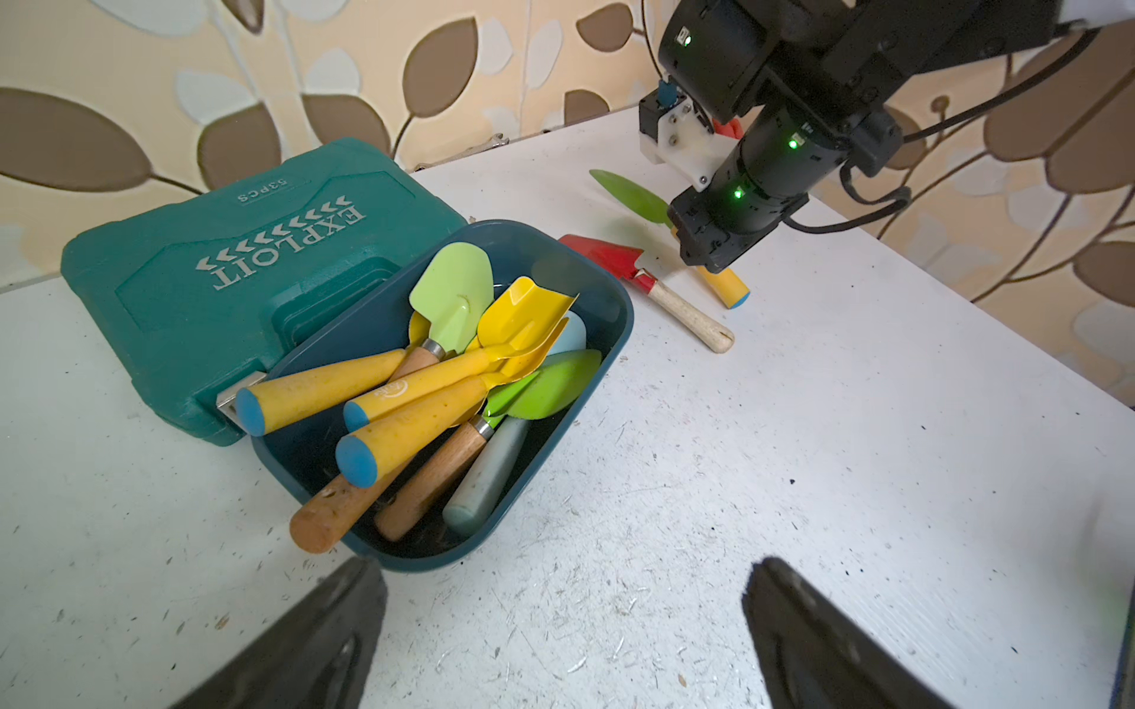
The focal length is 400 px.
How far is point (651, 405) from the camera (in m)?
0.340
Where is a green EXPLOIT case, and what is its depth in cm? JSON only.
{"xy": [210, 282], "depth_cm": 28.0}
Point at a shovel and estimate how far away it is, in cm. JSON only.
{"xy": [616, 257], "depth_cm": 40.1}
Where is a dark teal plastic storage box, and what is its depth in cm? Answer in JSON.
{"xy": [368, 331], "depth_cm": 28.2}
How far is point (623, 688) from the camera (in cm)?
23.1
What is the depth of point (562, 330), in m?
0.317
